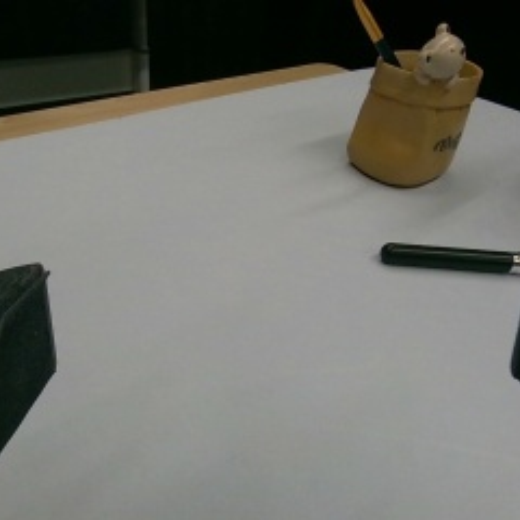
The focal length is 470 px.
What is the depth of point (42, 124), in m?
0.421
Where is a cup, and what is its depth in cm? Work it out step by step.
Location: (404, 139)
Opposite edges: (365, 100), (459, 134)
Span in the image = √((459 - 365)² + (134 - 100)²) = 100 px
Real span ≈ 6.9 cm
Distance from the camera = focal length · real span / span in the image = 470 · 6.9 / 100 = 32.4 cm
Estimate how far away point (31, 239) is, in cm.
25.9
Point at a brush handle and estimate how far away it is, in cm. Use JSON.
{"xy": [477, 261], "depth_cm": 26.6}
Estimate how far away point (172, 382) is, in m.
0.192
